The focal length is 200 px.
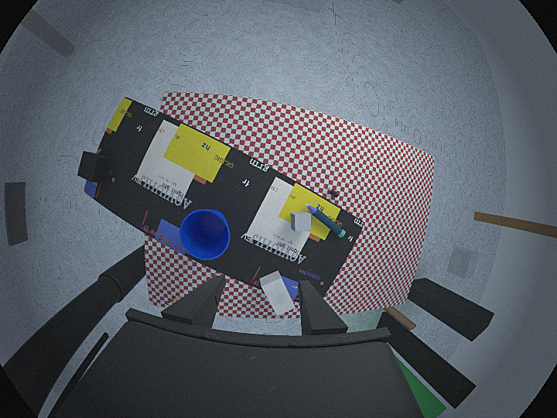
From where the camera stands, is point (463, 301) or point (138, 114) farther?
point (463, 301)

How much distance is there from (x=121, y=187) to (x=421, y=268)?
6.904ft

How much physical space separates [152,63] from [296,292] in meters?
1.512

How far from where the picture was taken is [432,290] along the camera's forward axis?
1.195 meters

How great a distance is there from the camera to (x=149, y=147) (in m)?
0.362

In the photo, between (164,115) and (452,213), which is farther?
(452,213)

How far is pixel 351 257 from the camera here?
0.486m

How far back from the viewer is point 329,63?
1.083 meters

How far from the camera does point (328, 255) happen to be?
47.0cm

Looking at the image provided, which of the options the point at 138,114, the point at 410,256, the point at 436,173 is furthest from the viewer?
the point at 436,173

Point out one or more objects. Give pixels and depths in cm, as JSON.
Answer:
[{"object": "plug", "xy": [333, 192], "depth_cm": 44.2}, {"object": "block", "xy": [301, 221], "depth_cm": 40.9}, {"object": "marker", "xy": [326, 220], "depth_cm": 43.7}, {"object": "cup", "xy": [205, 234], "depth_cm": 40.5}]

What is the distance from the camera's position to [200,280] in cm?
42.0

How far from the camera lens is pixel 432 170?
1.698ft

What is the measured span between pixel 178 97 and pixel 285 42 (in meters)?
1.128

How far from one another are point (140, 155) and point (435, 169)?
200.7 cm

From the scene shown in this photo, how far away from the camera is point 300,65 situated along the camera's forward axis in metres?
1.052

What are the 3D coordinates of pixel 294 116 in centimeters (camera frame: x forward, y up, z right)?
(41.6, 21.0, 3.6)

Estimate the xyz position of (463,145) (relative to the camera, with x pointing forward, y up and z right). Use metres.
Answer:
(1.440, 0.710, 2.051)
